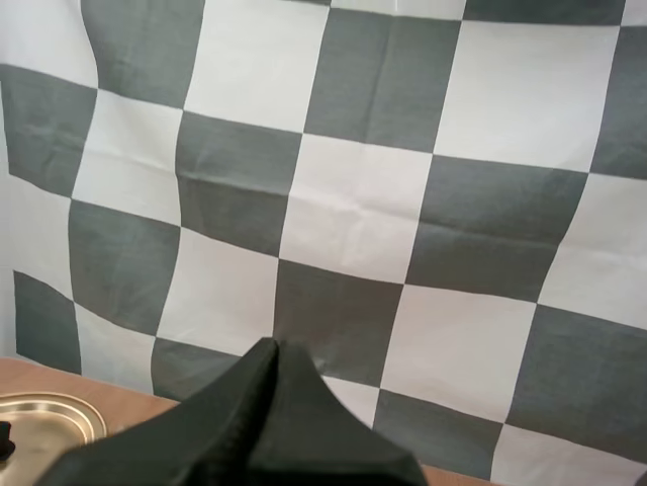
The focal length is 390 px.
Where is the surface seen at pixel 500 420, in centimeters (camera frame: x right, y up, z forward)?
(21.6, -21.4, 48.0)

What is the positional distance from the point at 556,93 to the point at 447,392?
36.7 cm

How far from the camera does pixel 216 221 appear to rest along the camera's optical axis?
508 mm

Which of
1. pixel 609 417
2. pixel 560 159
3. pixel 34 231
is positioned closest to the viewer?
pixel 560 159

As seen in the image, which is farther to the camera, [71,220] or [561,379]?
[71,220]

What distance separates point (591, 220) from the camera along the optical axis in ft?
1.363

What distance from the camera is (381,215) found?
456mm

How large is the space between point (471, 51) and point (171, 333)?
20.38 inches

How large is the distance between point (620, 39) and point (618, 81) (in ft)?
0.139

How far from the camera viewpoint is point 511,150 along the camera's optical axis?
1.383 feet

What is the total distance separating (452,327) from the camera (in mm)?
477

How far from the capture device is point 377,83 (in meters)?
0.457

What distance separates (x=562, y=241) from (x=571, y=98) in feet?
0.496

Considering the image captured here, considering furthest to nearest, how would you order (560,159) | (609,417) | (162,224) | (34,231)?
(34,231) → (162,224) → (609,417) → (560,159)

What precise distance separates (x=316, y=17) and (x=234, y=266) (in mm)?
326

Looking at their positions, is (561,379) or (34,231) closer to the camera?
(561,379)

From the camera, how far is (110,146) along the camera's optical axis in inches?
20.81

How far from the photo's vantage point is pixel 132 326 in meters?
0.541

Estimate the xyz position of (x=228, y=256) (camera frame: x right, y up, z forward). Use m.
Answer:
(-0.127, -0.013, 0.514)

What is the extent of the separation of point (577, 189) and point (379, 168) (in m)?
0.212

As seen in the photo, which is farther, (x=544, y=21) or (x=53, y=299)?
(x=53, y=299)

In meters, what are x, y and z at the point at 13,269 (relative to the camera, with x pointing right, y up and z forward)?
(-0.507, -0.037, 0.630)

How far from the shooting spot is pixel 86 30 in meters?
0.509
